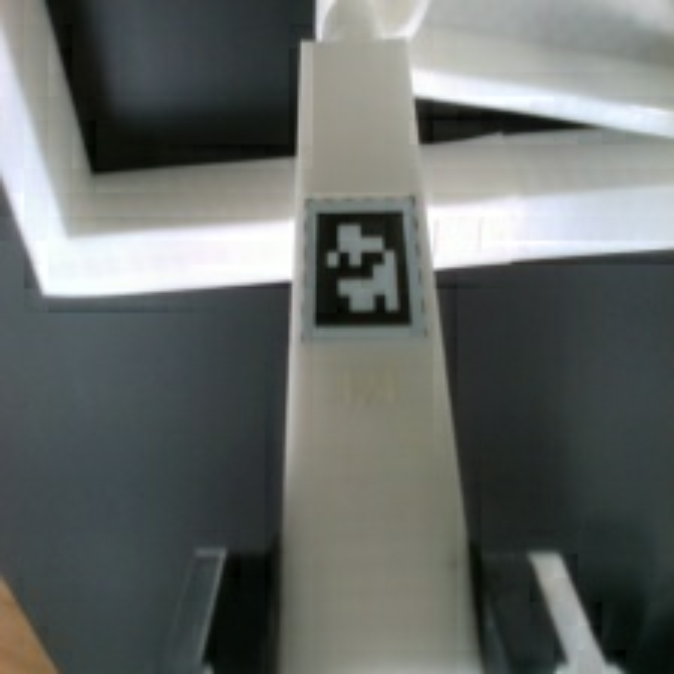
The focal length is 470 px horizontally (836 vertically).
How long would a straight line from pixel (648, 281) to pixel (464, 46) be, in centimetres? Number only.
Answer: 14.8
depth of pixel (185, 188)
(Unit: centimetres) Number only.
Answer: 23.2
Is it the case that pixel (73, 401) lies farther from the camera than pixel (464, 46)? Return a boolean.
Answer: True
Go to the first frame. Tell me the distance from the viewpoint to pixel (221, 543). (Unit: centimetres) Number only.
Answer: 37.1
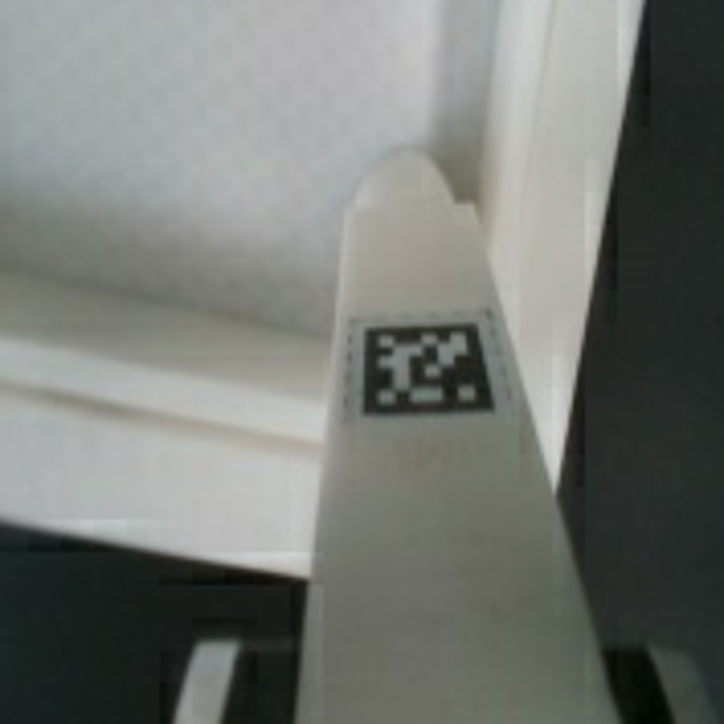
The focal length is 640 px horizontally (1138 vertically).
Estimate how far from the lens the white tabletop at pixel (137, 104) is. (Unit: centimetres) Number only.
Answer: 18.1
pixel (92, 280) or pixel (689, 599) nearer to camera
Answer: pixel (92, 280)
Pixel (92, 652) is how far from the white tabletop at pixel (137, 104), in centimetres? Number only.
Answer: 10.7
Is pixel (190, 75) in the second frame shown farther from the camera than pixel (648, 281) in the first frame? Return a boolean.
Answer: False
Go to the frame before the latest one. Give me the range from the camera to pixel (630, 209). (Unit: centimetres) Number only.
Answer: 21.7
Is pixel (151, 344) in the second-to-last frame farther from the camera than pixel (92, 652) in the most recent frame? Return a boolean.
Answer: True
